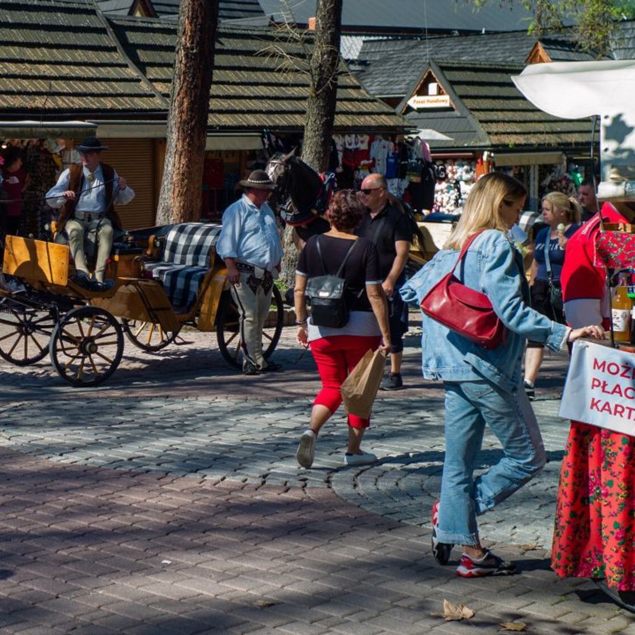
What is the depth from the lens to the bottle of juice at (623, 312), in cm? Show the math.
Edges: (624, 273), (618, 343)
Real size parallel to the image plane ≈ 33.3 cm
Size in pixels = sqrt((624 - 618)^2 + (343 - 273)^2) = 70 px
Focal length ≈ 1300 px
Depth = focal length * real size / size in pixels = 1300 * 33.3 / 70 = 618.4 cm
